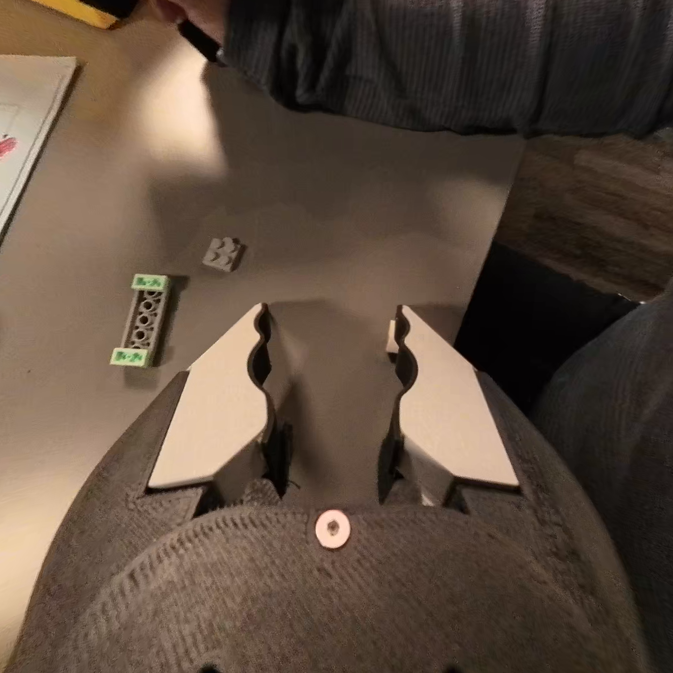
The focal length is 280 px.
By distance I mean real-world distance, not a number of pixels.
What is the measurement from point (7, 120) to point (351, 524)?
308mm

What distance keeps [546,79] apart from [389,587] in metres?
0.238

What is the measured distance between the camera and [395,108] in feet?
0.568

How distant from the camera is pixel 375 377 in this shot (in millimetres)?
145

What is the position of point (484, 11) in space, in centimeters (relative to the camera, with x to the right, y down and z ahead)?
(7.5, -16.4, 14.2)

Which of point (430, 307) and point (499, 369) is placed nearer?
point (430, 307)

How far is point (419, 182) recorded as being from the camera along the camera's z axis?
177 mm

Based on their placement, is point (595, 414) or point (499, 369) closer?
point (595, 414)

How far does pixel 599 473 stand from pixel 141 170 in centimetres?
32.1

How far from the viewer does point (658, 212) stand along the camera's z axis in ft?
3.322

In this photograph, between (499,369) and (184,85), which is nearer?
(184,85)

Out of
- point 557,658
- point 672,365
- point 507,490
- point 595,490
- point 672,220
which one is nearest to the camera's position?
point 557,658

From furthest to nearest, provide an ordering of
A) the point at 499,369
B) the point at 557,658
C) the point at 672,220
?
1. the point at 672,220
2. the point at 499,369
3. the point at 557,658

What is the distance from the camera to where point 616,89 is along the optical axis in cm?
15.7

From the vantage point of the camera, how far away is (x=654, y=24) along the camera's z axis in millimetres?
140

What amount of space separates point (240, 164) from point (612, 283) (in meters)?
1.241

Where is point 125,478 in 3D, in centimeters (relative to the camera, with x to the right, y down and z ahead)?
(-4.6, 3.1, 6.1)

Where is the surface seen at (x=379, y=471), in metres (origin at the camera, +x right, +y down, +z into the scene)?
(0.020, 0.064, 0.133)

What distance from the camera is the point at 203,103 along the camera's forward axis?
0.191 m

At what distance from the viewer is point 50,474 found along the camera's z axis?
130mm

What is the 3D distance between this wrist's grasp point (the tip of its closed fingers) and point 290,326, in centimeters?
2.7

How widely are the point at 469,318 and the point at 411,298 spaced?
6.27 inches

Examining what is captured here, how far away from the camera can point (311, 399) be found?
14.1 cm

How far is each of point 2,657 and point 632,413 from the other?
30.1 centimetres

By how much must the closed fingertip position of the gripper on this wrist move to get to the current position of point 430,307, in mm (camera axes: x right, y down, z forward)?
(52, -1, 3)

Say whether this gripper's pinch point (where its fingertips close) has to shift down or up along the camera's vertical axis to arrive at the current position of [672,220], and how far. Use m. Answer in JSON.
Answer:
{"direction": "up", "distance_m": 0.396}

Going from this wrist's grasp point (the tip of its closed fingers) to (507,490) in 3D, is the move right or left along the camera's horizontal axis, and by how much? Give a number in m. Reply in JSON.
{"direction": "right", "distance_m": 0.036}
